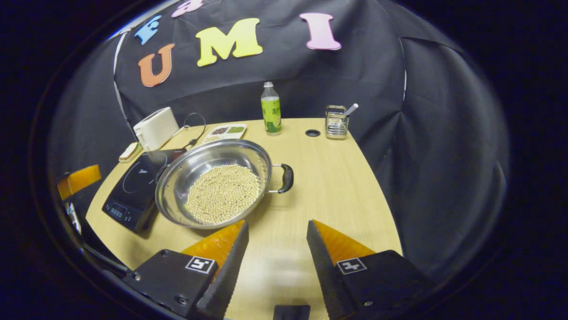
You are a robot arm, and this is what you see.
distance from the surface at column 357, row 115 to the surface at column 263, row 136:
521 millimetres
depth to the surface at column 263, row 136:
561 millimetres
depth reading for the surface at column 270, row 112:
490 millimetres
